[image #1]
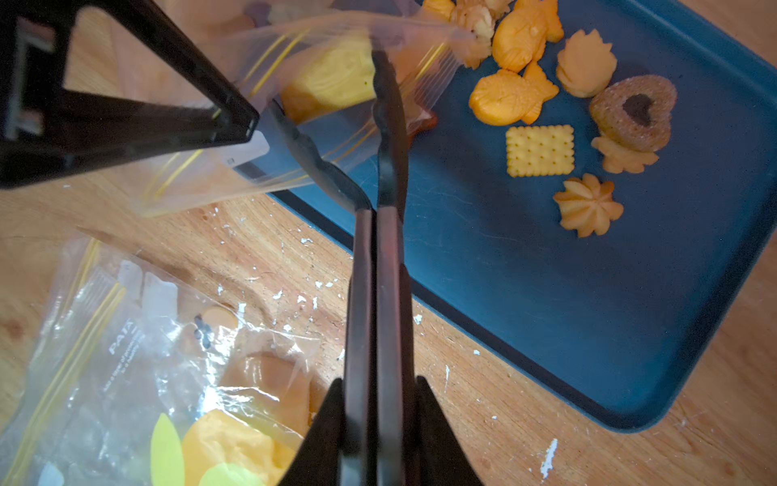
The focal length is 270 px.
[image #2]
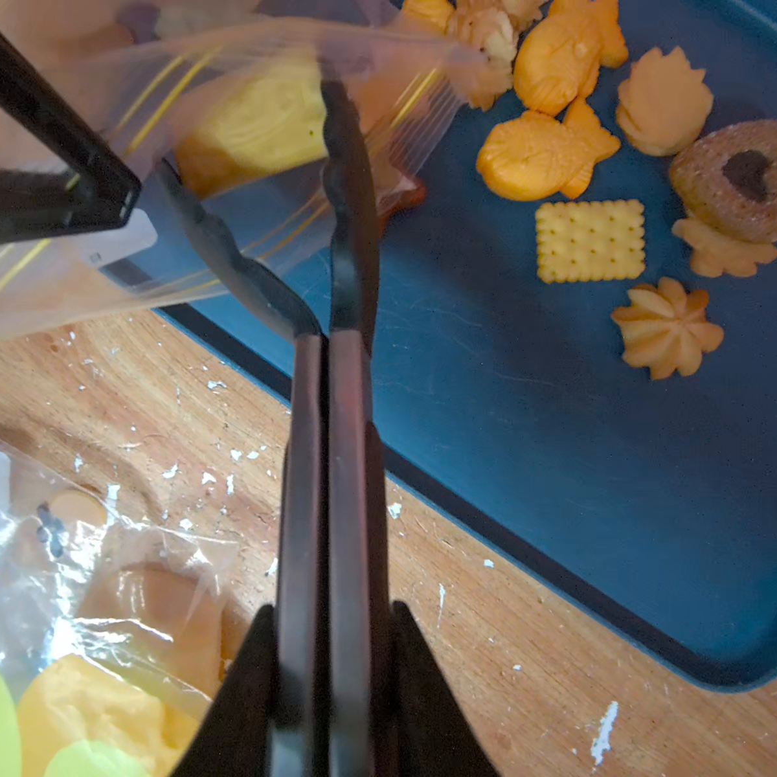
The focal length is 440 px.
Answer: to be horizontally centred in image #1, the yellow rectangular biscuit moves left.
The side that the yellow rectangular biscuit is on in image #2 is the right.
